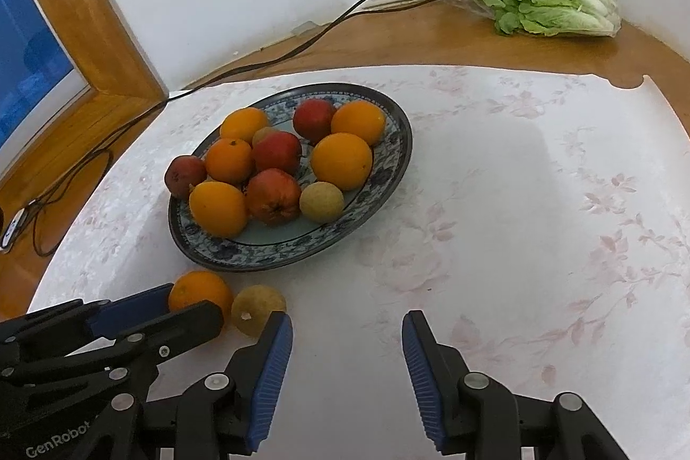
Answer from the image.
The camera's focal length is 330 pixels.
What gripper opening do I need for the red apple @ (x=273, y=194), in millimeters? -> 32 mm
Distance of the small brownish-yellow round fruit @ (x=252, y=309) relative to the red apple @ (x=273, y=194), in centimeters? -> 6.4 cm
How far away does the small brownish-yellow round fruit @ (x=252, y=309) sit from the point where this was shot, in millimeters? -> 144 mm
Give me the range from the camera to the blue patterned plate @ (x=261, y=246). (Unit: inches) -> 7.3 in
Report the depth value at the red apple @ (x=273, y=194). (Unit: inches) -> 6.8 in
